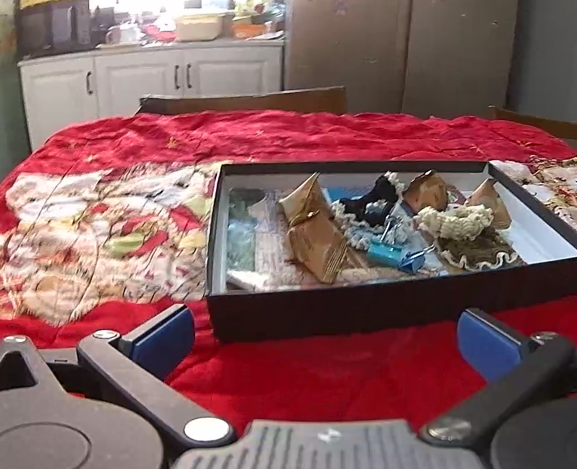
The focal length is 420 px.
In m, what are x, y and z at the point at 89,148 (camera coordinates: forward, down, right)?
(0.576, -0.125, -0.307)

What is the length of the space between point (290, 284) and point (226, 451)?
0.256 metres

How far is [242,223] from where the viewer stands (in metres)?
0.389

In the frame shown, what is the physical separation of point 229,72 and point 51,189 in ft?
4.832

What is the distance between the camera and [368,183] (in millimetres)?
457

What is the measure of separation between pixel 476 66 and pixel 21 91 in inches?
88.79

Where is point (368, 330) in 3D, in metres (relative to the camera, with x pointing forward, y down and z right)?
(0.280, 0.067, 0.054)

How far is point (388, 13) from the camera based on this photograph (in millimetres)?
1338

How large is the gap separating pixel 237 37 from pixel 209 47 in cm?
17.7

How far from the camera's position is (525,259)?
0.337 meters

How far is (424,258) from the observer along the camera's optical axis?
1.111 feet

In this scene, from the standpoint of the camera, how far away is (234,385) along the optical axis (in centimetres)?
24.1

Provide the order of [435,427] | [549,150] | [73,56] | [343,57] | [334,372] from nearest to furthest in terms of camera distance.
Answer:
1. [435,427]
2. [334,372]
3. [549,150]
4. [343,57]
5. [73,56]

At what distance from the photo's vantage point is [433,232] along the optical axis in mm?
347

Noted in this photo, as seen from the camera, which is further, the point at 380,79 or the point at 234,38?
the point at 234,38

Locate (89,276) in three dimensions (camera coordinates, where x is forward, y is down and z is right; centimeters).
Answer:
(32.7, 3.7, -17.1)

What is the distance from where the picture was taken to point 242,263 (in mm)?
336

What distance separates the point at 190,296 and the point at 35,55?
81.25 inches

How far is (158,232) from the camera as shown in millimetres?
385

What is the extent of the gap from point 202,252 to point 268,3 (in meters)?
1.823

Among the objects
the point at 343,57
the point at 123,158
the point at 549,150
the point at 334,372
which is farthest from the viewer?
the point at 343,57

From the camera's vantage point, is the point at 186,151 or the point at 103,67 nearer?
the point at 186,151

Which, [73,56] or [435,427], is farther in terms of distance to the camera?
[73,56]
